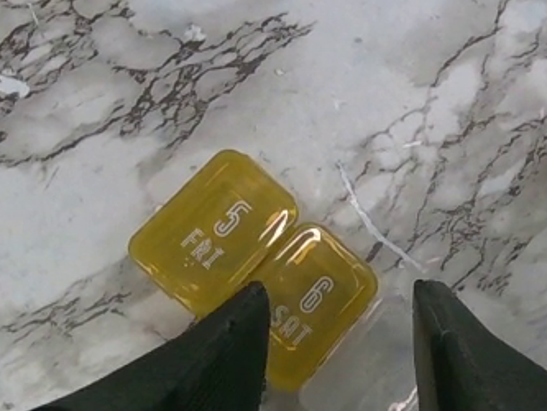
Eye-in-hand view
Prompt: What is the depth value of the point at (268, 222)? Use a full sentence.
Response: The distance from the camera to the point at (268, 222) comes out to 17.5 cm.

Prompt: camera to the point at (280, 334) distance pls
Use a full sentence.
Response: The camera is separated from the point at (280, 334) by 16.8 cm.

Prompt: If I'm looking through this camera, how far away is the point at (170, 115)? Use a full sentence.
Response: The distance between the lens and the point at (170, 115) is 20.4 cm.

